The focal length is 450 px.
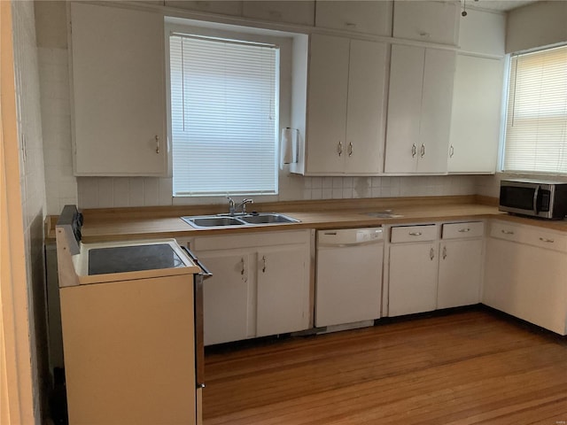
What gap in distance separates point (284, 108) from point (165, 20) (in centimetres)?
111

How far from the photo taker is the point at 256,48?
3.55 metres

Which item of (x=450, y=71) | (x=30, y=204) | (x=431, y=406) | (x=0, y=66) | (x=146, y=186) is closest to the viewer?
(x=0, y=66)

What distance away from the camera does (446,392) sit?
8.66 ft

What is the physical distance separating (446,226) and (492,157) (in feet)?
3.67

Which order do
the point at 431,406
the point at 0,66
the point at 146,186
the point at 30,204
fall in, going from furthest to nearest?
the point at 146,186 → the point at 431,406 → the point at 30,204 → the point at 0,66

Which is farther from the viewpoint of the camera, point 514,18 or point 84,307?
point 514,18

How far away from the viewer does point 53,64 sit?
2.73 m

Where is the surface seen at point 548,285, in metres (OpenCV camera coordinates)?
(2.03, 0.56, 3.40)

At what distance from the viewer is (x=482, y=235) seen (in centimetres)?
389

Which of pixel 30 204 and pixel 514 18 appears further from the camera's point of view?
pixel 514 18

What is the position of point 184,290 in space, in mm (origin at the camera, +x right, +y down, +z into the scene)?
(-440, 350, 1987)

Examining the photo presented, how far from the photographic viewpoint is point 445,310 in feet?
12.9

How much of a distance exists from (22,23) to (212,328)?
2.05 metres

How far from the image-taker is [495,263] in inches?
151

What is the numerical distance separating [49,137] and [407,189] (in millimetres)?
3054

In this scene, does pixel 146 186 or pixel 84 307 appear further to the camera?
pixel 146 186

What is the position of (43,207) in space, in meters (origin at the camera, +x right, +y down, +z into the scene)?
(-1.37, -0.03, 2.55)

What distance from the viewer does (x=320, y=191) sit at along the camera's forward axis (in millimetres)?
3902

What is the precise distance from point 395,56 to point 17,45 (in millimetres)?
2877

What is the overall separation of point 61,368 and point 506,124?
13.8 ft

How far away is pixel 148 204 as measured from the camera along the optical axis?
131 inches

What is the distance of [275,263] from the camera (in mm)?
3145
